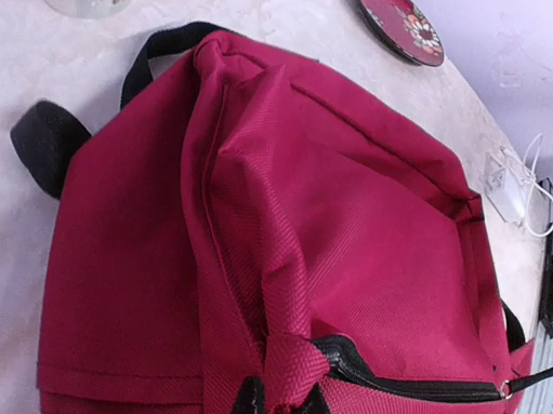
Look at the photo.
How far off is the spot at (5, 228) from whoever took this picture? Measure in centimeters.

15.7 centimeters

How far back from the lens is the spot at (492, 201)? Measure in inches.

16.2 inches

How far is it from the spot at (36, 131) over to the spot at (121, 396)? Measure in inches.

5.2 inches

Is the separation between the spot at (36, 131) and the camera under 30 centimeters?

yes

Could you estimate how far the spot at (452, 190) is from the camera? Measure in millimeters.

289 millimeters

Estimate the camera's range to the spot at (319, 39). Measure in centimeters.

34.3 centimeters

